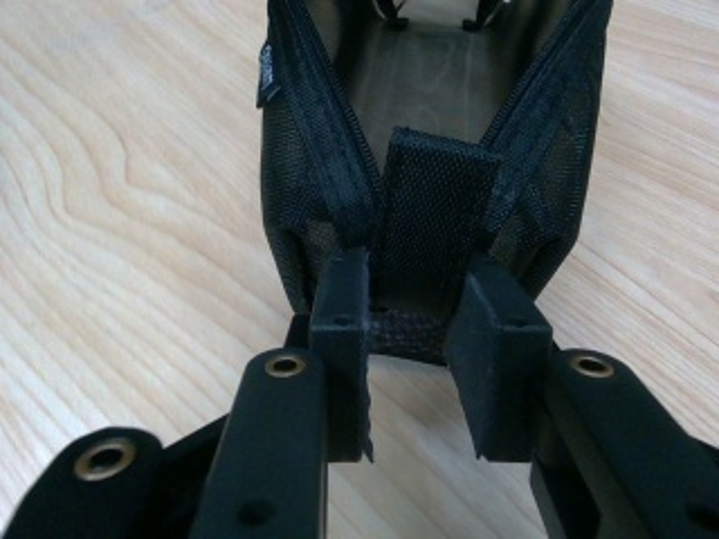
<question>How distant is the pouch located at (320, 147) from pixel (356, 430)? Answer in a sentence.</question>
<answer>Pixel (356, 430) and the pouch located at (320, 147) sit about 0.052 metres from each other.</answer>
<question>Estimate the distance between the camera and the pouch located at (320, 147). Answer in a sentence.</question>
<answer>The pouch located at (320, 147) is at a depth of 0.093 metres.</answer>
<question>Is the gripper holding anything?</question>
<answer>The jaws are open on either side of the bag's dark fabric tab, and they don't appear to be gripping it.</answer>
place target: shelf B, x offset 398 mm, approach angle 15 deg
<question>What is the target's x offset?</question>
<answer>The x offset is 398 mm.</answer>
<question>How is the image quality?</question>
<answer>The image is a little soft and grainy, with dark areas that show limited detail.</answer>
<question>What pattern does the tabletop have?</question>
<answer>The tabletop has a light, wavy wood grain pattern.</answer>
<question>Say the depth of pixel (243, 198). Answer in a sentence.</question>
<answer>Measured from the camera, pixel (243, 198) is 0.191 metres away.</answer>
